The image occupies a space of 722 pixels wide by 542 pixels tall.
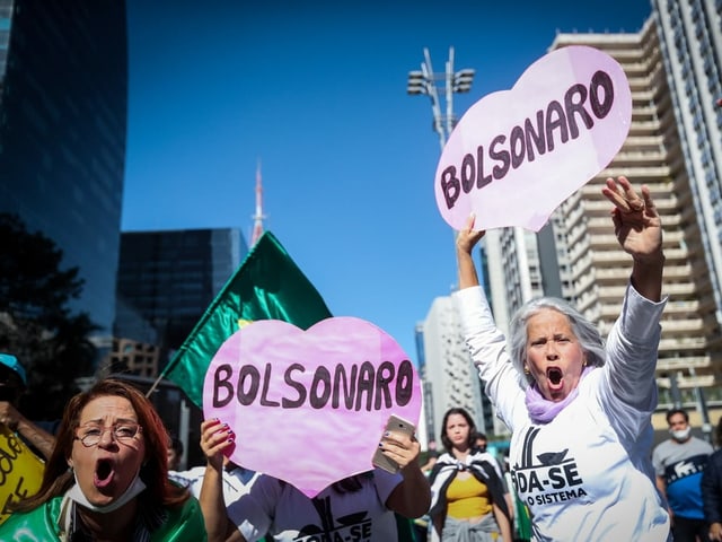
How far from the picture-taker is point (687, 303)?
186 ft

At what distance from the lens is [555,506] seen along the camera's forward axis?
1.91 meters

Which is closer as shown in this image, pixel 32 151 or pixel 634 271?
pixel 634 271

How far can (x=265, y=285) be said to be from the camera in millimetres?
4441

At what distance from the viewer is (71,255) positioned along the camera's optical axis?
5294 centimetres

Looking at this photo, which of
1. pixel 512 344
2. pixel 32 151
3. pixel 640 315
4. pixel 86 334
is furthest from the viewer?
pixel 32 151

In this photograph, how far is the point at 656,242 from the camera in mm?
1698

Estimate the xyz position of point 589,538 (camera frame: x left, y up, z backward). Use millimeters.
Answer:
(-692, -808, -1799)

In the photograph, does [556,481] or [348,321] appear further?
[348,321]

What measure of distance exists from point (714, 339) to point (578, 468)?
60372mm

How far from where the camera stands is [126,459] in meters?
1.83

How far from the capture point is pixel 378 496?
2.58 metres

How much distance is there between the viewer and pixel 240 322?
429cm

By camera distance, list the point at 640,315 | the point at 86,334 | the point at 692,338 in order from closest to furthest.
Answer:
the point at 640,315 < the point at 86,334 < the point at 692,338

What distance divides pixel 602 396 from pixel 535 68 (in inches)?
54.3

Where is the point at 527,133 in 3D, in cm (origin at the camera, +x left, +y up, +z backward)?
(-70, 58, -252)

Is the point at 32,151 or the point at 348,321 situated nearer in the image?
the point at 348,321

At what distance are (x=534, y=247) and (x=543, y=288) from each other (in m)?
5.39

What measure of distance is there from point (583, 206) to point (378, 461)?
2509 inches

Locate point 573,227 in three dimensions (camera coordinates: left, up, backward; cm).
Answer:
(-2342, 478, -6544)

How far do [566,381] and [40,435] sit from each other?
2.45 meters

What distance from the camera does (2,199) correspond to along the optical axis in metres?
40.7

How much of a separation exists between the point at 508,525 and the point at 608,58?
3.70 metres
